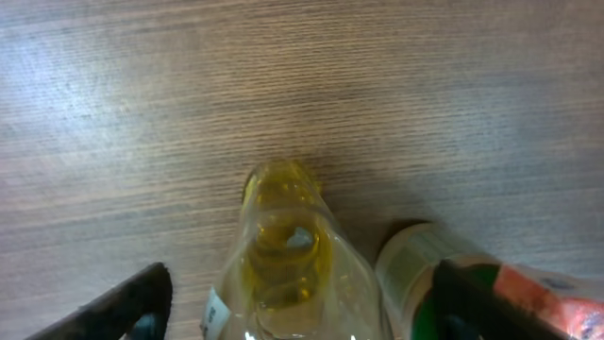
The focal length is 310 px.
<question>Give the horizontal offset in the image from the fingertips to the red packet. [cm] Roughly is fine.</question>
<answer>8cm right.</answer>
<question>Depth of the red packet from the viewer? [cm] Roughly is fine.</question>
<answer>10cm.</answer>
